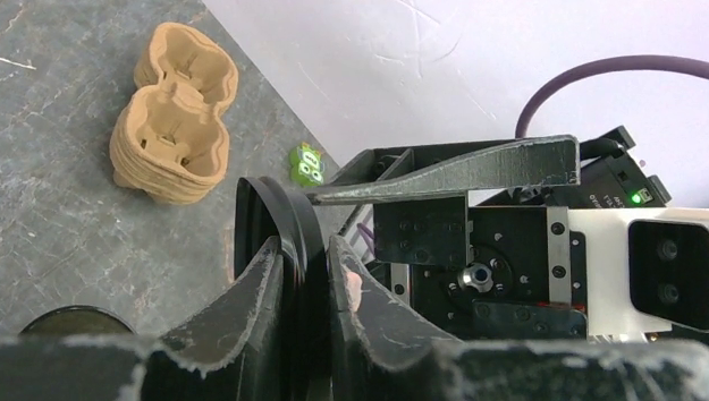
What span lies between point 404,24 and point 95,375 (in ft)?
2.420

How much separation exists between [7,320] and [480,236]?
343 mm

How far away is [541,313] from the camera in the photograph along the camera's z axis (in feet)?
0.762

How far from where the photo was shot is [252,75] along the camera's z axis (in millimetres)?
754

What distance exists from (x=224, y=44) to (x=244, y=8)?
0.077m

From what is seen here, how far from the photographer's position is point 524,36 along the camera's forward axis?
67.7 cm

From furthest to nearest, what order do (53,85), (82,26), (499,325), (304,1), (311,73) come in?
(311,73) → (304,1) → (82,26) → (53,85) → (499,325)

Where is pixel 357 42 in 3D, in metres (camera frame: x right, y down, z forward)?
(0.004, -0.241, 0.744)

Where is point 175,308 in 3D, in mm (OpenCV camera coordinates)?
(-172, 104, 458)

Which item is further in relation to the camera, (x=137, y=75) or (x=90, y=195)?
(x=137, y=75)

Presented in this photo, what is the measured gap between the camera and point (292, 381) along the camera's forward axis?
0.383 feet

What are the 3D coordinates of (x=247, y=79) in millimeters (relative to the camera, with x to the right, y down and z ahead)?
(-165, -186, 738)

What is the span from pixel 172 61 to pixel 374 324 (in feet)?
1.779

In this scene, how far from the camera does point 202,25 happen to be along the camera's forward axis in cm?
71.7

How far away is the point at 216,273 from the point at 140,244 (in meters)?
0.087

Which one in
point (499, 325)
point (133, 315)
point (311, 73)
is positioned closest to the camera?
point (499, 325)

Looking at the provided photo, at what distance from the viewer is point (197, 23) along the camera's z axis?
712 mm

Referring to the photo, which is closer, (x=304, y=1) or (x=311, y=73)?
(x=304, y=1)

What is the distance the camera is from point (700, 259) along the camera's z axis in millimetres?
200

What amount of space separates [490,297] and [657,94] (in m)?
0.561

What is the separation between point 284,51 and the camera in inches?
30.78

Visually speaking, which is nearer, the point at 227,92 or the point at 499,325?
the point at 499,325

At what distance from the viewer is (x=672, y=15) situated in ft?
2.043
